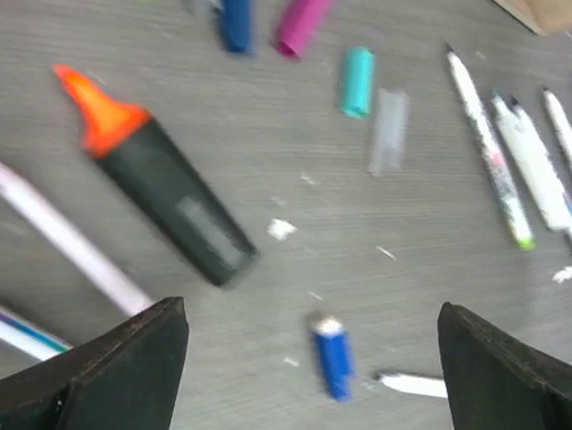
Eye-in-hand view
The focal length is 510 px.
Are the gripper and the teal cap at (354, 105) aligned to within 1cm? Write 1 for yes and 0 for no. 0
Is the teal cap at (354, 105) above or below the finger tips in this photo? above
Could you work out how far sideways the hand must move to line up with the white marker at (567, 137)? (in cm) right: 16.9cm
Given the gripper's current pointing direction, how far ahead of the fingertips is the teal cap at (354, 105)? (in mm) ~129mm
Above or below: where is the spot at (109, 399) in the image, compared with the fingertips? below
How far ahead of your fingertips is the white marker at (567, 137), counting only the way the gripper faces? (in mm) ~197mm
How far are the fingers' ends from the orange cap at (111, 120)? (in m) ~0.101m
